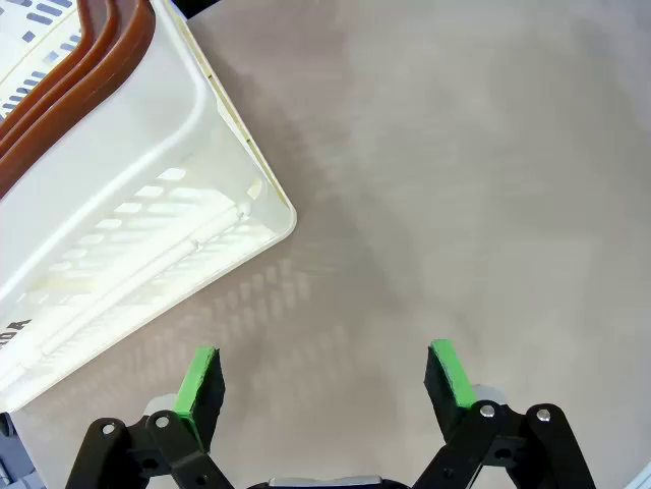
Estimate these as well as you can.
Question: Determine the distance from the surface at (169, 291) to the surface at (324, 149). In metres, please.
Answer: 0.150 m

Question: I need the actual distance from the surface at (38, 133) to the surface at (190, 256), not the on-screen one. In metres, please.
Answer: 0.140 m

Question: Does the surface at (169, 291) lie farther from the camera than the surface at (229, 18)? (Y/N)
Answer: N

